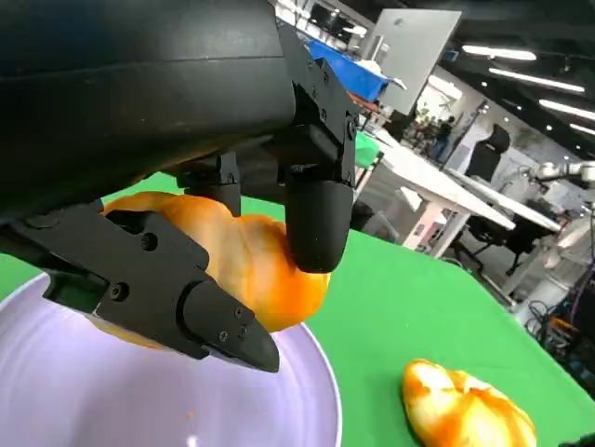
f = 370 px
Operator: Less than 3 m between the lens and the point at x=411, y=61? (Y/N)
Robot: Y
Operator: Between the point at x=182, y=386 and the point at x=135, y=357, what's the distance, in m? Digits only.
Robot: 0.03
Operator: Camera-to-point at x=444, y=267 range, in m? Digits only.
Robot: 0.64
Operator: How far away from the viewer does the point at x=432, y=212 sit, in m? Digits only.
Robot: 1.27
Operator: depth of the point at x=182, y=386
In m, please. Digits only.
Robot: 0.22
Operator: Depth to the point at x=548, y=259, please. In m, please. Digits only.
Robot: 2.37
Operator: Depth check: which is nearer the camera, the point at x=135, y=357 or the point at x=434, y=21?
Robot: point at x=135, y=357
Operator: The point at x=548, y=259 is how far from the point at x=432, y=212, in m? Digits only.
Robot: 1.61
